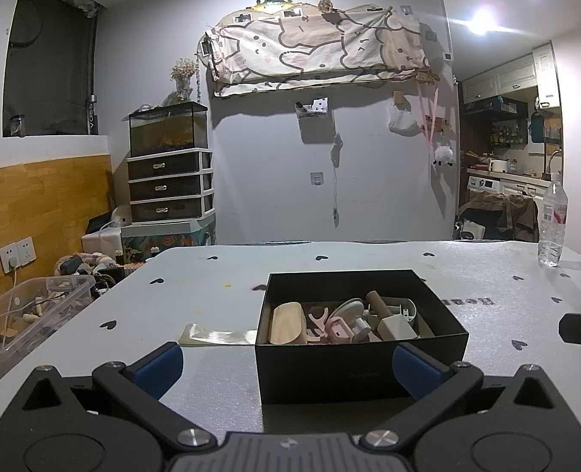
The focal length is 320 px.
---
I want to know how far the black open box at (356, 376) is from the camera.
Roughly 10.1 inches.

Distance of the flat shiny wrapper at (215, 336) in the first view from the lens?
Roughly 15.3 inches.

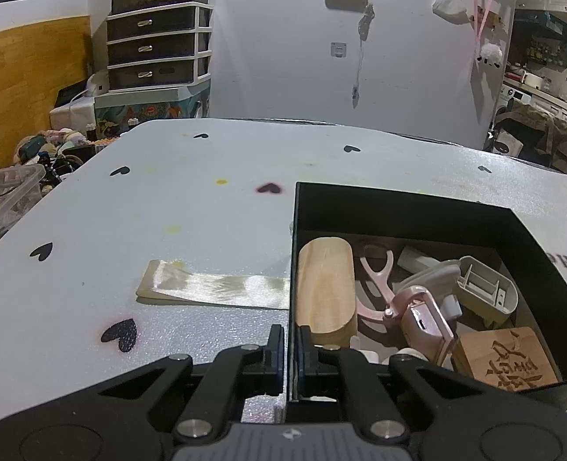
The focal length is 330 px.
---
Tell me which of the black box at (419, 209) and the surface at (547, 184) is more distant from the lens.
The surface at (547, 184).

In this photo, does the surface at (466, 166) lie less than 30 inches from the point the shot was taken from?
Yes.

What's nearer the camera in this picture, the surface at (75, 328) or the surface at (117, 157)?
The surface at (75, 328).

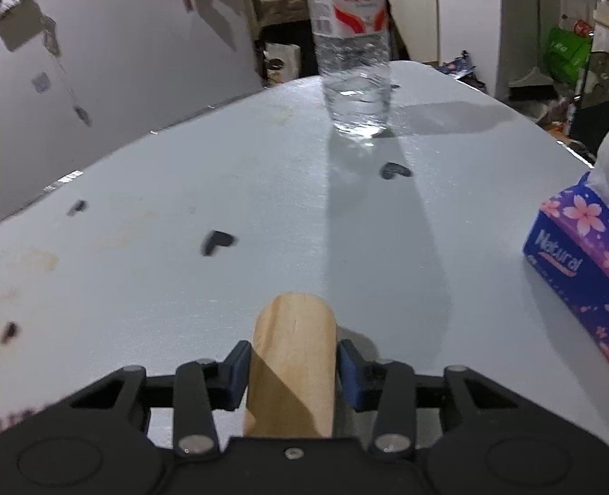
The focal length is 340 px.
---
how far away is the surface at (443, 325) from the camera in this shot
Roughly 6.8 inches.

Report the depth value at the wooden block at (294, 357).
Roughly 4.7 inches.

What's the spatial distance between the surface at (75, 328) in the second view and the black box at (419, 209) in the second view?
Roughly 11.3 inches.

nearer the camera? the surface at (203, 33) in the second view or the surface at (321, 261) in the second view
The surface at (321, 261) in the second view.

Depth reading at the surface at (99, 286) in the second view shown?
Roughly 9.4 inches.

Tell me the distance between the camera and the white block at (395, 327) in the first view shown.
Roughly 13.4 inches.

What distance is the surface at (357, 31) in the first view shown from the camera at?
Roughly 46.8 inches.

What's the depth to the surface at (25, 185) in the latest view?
Roughly 33.0 inches.

